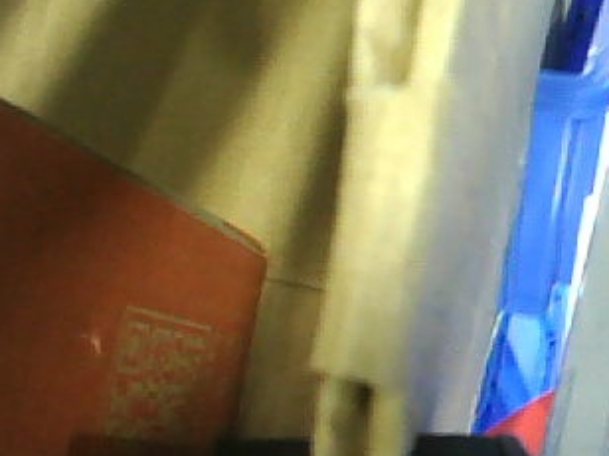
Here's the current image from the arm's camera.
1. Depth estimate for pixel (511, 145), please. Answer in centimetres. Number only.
20.0
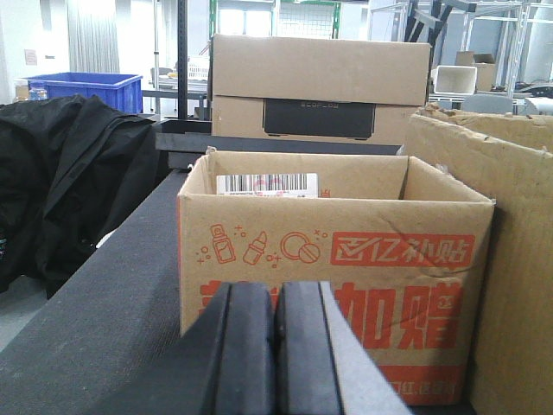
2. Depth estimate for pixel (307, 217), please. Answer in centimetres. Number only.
26.0
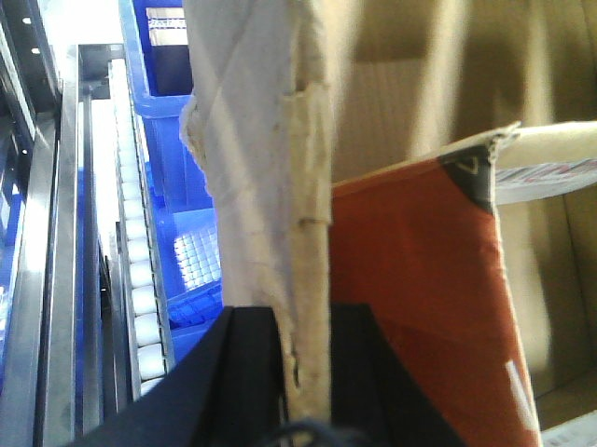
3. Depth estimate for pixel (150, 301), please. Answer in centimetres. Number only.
50.3
